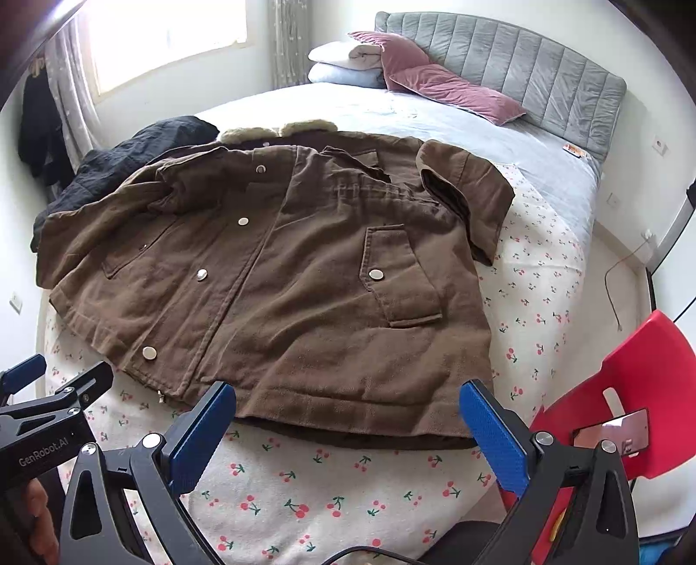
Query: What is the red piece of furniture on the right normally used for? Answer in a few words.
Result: Sitting on.
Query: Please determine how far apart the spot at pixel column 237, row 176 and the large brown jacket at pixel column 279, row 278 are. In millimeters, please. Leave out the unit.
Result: 201
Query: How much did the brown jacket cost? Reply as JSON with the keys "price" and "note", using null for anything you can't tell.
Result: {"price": null, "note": "The photo doesn't show what the jacket cost."}
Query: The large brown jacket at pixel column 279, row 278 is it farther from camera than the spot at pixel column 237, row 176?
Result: no
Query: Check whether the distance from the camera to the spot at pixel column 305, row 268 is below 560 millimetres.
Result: yes
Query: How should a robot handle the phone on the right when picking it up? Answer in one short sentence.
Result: Grip it gently by its edges, without pressing on the screen.
